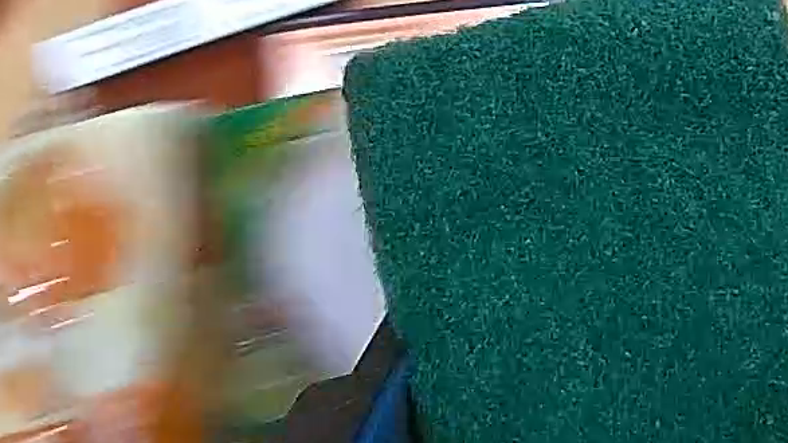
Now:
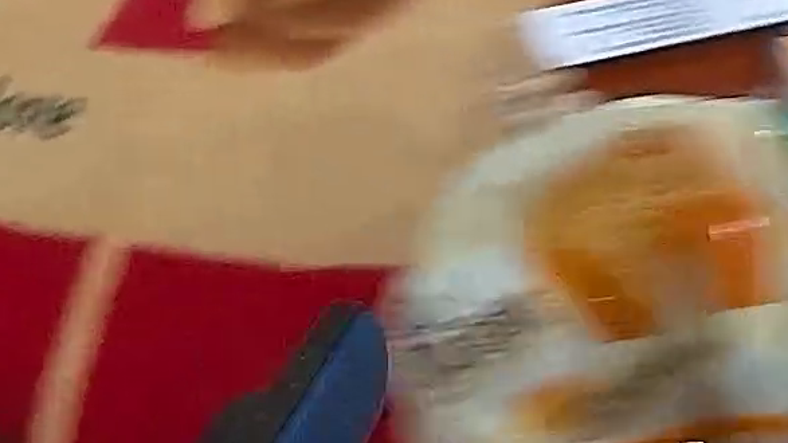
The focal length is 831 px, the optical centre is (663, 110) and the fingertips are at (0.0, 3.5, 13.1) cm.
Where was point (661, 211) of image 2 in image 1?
[59, 218]
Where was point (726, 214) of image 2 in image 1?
[98, 217]
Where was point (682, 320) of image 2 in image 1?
[83, 311]
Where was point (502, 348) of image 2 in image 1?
out of view
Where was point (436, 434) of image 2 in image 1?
out of view
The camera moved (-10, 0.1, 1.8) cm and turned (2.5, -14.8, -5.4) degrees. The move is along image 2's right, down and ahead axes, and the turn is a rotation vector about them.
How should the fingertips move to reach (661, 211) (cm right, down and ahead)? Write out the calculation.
Same point in image 1: (59, 218)
Lens distortion: too large to triangulate
Depth by eye ~ 16.9 cm
Right of the camera = (x - centre x) * depth / focal length = (661 - 663) * 16.9 / 831 = 0.0 cm
Down from the camera = (y - centre y) * depth / focal length = (211 - 110) * 16.9 / 831 = 2.1 cm
Offset = (right, down, depth) - fingertips = (0.0, 2.1, 16.9) - (0.0, 3.5, 13.1) = (0.0, -1.4, 3.8) cm
Is that point where the fingertips would close? no
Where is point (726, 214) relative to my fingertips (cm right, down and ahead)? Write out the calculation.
Same point in image 1: (98, 217)
Lens distortion: too large to triangulate
Depth by eye ~ 16.5 cm
Right of the camera = (x - centre x) * depth / focal length = (726 - 663) * 16.5 / 831 = 1.3 cm
Down from the camera = (y - centre y) * depth / focal length = (214 - 110) * 16.5 / 831 = 2.1 cm
Offset = (right, down, depth) - fingertips = (1.3, 2.1, 16.5) - (0.0, 3.5, 13.1) = (1.3, -1.4, 3.4) cm
Is that point where the fingertips would close? no
